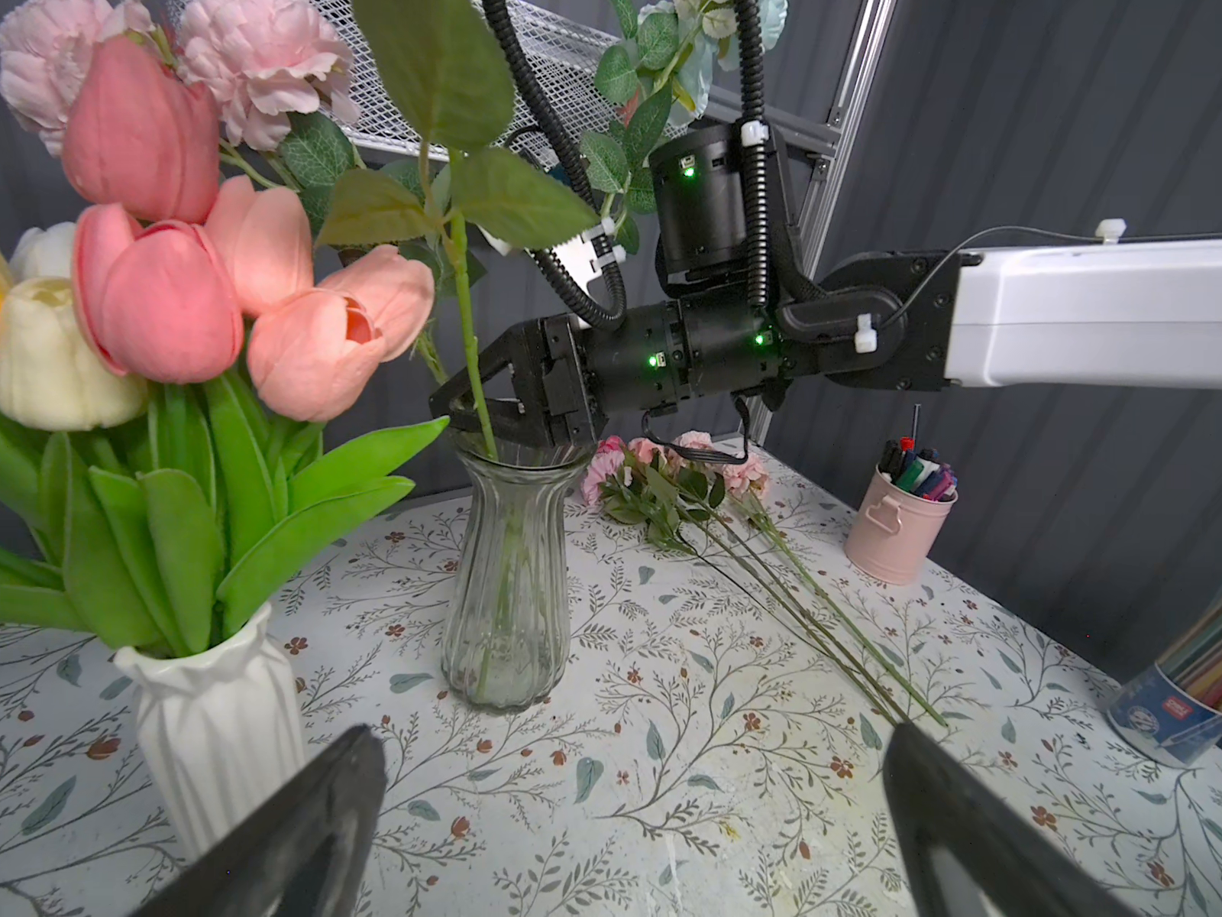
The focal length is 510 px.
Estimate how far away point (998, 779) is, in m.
0.432
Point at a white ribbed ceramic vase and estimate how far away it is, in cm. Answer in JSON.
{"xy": [218, 724], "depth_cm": 21.7}
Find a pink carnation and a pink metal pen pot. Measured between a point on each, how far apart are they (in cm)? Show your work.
Pink carnation: at (264, 52), depth: about 22.9 cm
Pink metal pen pot: at (900, 520), depth: about 60.2 cm
Difference across the image: about 53.9 cm
Depth difference = 60.2 - 22.9 = 37.3 cm
Straight-line distance = sqrt(difference across the image^2 + depth difference^2) = sqrt(53.9^2 + 37.3^2) = 65.5 cm
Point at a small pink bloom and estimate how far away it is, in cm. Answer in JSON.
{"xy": [142, 157], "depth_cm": 14.9}
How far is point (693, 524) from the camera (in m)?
0.672
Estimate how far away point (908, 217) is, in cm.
72.3
